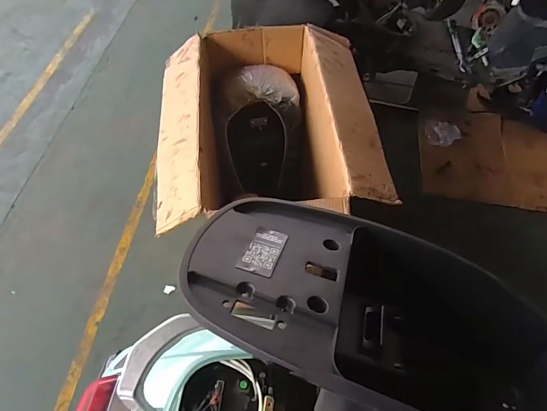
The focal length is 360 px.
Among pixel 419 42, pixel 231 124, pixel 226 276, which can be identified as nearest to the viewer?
pixel 226 276

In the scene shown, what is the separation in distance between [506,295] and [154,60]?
6.592 feet

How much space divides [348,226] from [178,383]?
1.341ft

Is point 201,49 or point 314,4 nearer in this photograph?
point 201,49

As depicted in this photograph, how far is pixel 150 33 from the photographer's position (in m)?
2.05

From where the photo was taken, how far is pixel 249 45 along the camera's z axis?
3.784ft

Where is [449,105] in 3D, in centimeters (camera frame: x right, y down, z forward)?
(91.4, -51.5, 185.6)

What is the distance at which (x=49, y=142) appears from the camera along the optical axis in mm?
1723

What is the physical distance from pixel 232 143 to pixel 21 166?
3.217ft

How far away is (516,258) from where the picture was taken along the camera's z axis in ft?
5.48

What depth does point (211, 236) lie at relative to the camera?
0.46 m

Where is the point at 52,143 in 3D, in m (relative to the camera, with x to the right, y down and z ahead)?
(-1.051, -0.293, 1.716)

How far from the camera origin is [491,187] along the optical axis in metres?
1.67

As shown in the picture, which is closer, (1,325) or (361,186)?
(361,186)

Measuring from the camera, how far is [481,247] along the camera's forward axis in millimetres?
1722

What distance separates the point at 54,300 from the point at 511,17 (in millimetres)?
2180

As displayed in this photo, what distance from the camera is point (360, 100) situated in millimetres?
1027

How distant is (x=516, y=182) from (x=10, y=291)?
218.6 cm

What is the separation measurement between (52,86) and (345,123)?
5.436ft

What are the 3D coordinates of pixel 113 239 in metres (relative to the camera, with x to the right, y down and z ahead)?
(-0.726, 0.154, 1.629)

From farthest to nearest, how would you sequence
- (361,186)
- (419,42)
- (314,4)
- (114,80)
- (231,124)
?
(114,80) > (419,42) > (231,124) > (314,4) > (361,186)

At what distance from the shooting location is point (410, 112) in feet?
6.37
